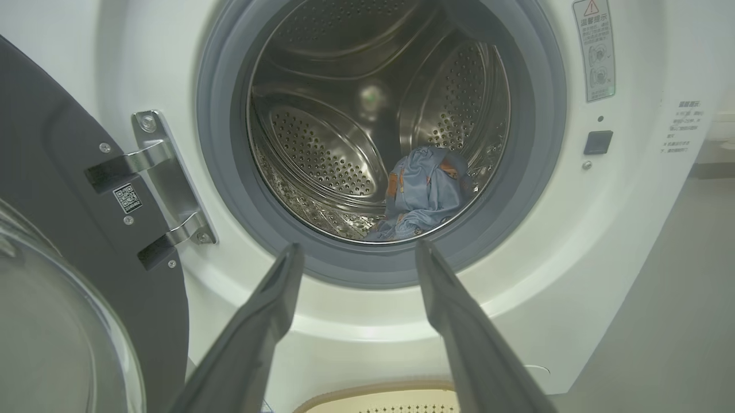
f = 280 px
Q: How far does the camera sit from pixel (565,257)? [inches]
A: 11.6 inches.
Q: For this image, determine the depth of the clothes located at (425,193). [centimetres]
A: 38.2 centimetres.
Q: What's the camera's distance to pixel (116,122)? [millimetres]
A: 214 millimetres.
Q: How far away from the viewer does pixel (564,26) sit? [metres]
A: 0.197 metres.
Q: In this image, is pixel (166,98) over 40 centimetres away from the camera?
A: Nope.
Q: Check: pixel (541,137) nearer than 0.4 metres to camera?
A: Yep.
